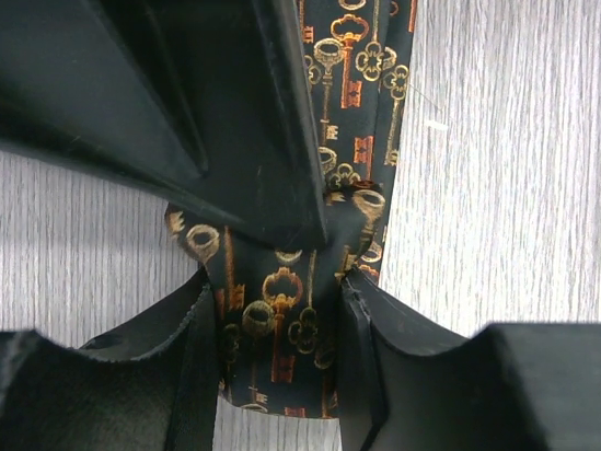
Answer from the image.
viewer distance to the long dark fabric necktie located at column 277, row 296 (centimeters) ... 12
